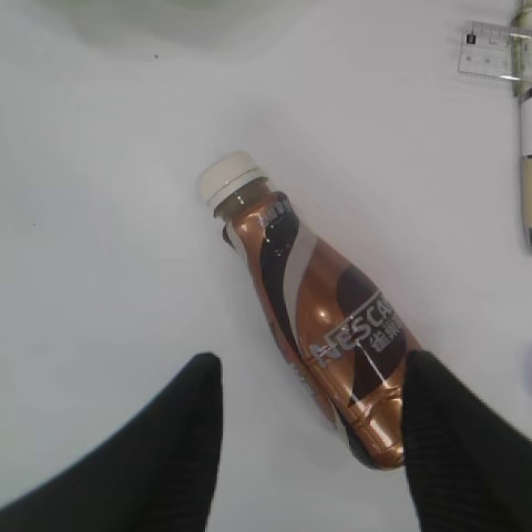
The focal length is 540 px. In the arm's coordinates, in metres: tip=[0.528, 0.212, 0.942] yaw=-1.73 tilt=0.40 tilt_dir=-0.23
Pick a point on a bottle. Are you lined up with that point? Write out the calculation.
Bottle: at (339, 333)
Going straight down, the gripper lands at: (299, 326)
Gap right in the picture ≈ 0.018 m
Gap up in the picture ≈ -0.002 m
Picture right, in the arm's axes = (cos(yaw), sin(yaw)) = (cos(-1.73), sin(-1.73)) = (-0.159, -0.987)
Picture up, in the arm's axes = (-sin(yaw), cos(yaw)) = (0.987, -0.159)
Move = gap right × picture right + gap up × picture up = 0.018 × (-0.159, -0.987) + (-0.002) × (0.987, -0.159) = (-0.005, -0.017) m
Goal = tip + move = (0.528, 0.212) + (-0.005, -0.017) = (0.523, 0.195) m
Distance to move = √((-0.005)² + (-0.017)²) = 0.018 m
Lined up (within 0.02 m)? 0.018 < 0.02, so yes
